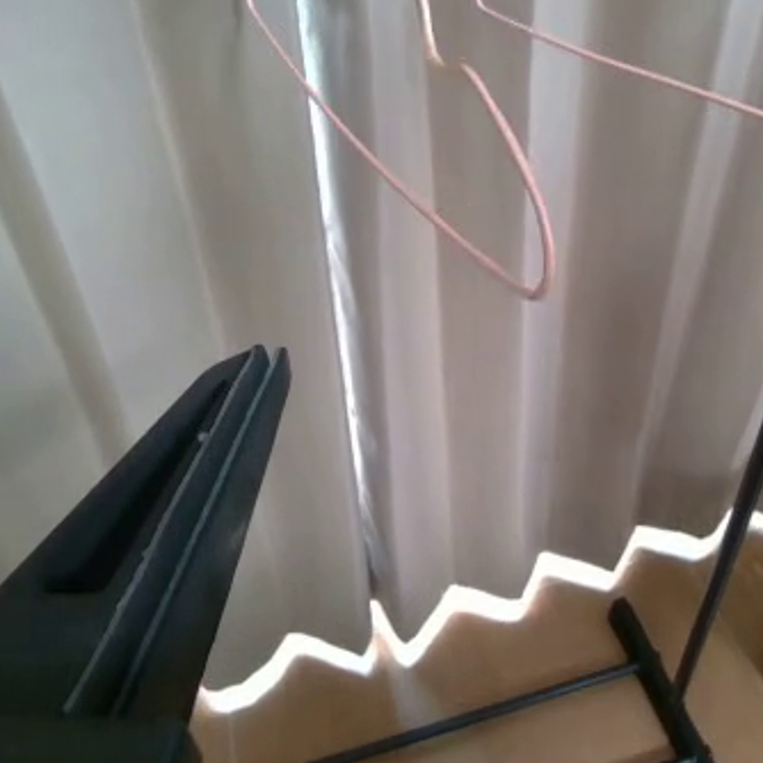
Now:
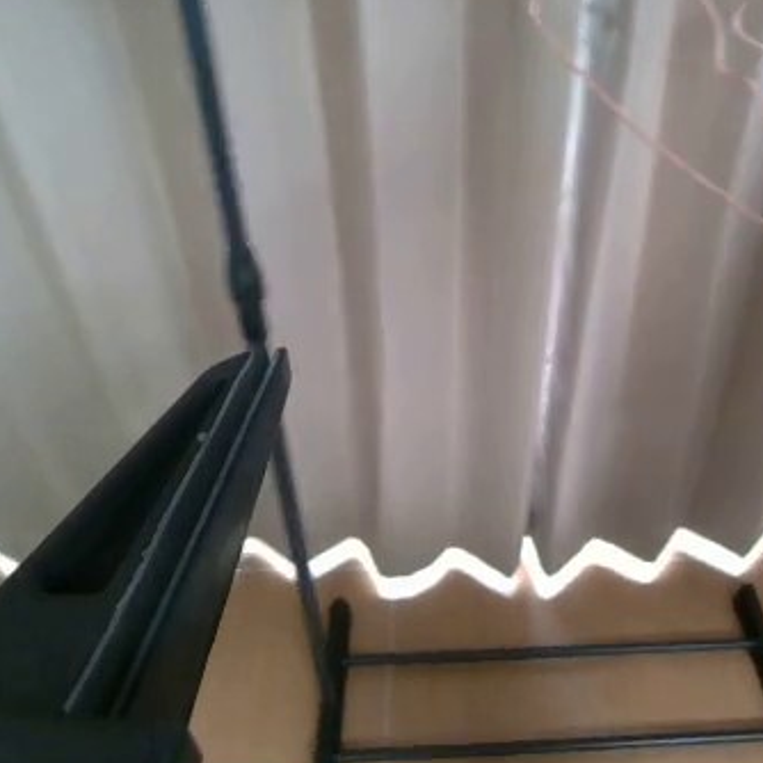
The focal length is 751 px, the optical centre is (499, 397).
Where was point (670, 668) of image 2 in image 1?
[557, 715]
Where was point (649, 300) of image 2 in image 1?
[458, 326]
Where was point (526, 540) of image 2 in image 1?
[374, 605]
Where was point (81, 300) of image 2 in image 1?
out of view
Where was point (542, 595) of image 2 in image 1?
[404, 663]
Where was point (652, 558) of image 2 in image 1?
[517, 593]
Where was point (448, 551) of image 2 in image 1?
[288, 639]
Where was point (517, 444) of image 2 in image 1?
[337, 513]
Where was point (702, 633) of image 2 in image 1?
[583, 667]
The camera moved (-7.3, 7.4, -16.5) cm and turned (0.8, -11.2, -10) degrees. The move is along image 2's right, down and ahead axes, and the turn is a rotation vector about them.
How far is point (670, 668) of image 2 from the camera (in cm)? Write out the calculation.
In image 1: (557, 715)
Lens distortion: small
Without the rotation = (557, 715) rotated by (-0.8, 11.2, 10) degrees = (649, 755)
Disparity in y = 755 − 668 = 87 px
Pixels from centre = 755 − 397 = 358 px
Depth = (focal length × move down − pixels from centre × move ahead) ÷ disparity = (751 × 7.4 − 358 × (-16.5)) ÷ 87 = (5557.4 − (-5907)) ÷ 87 = 11464.4 ÷ 87 = 131.8 cm
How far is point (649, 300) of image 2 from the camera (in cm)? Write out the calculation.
In image 1: (458, 326)
Lens distortion: small
Without the rotation = (458, 326) rotated by (-0.8, 11.2, 10) degrees = (617, 343)
Disparity in y = 343 − 300 = 43 px
Pixels from centre = 343 − 397 = -54 px
Depth = (focal length × move down − pixels from centre × move ahead) ÷ disparity = (751 × 7.4 − (-54) × (-16.5)) ÷ 43 = (5557.4 − 891) ÷ 43 = 4666.4 ÷ 43 = 108.5 cm
